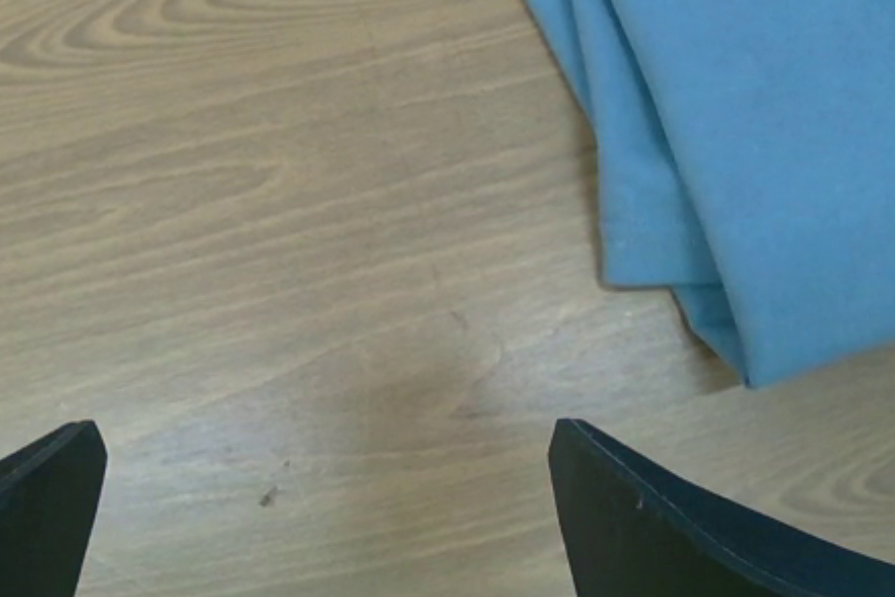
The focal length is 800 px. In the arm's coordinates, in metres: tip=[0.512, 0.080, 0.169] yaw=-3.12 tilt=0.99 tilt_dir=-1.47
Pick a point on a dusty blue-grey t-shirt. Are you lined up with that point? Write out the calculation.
Dusty blue-grey t-shirt: at (768, 17)
Where the gripper would land if it went straight down: (392, 434)
Error right in the picture ≈ 0.130 m
Error up in the picture ≈ 0.133 m
Picture right, in the arm's axes = (cos(yaw), sin(yaw)) = (cos(-3.12), sin(-3.12)) = (-1.000, -0.022)
Picture up, in the arm's axes = (-sin(yaw), cos(yaw)) = (0.022, -1.000)
Move = error right × picture right + error up × picture up = 0.130 × (-1.000, -0.022) + 0.133 × (0.022, -1.000) = (-0.127, -0.136) m
Goal = tip + move = (0.512, 0.080) + (-0.127, -0.136) = (0.385, -0.056) m
Distance to move = √((-0.127)² + (-0.136)²) = 0.186 m
Lined up (within 0.02 m)? 0.186 ≥ 0.02, so no
